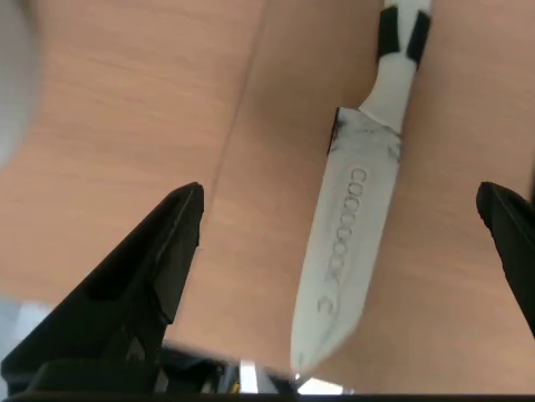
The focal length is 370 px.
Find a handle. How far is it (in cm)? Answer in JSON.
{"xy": [405, 20], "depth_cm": 23.8}
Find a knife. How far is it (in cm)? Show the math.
Location: (366, 141)
Edge pixels: (324, 177), (391, 192)
Apparent span = sqrt((391 - 324)^2 + (192 - 177)^2) = 69 px
Physical span: about 4.4 cm
Depth = focal length * physical span / apparent span = 370 * 4.4 / 69 = 23.6 cm
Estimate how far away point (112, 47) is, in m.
0.25
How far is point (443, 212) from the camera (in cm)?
24.1
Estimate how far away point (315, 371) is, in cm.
22.7
